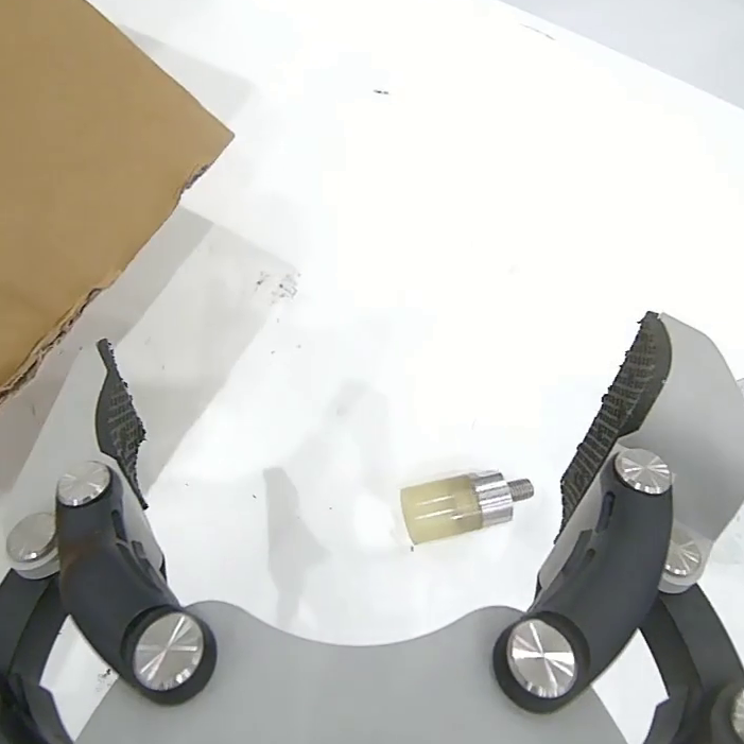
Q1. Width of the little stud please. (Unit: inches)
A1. 1.0 inches

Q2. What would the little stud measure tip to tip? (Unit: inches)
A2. 2.7 inches

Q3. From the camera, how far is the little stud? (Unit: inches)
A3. 9.6 inches

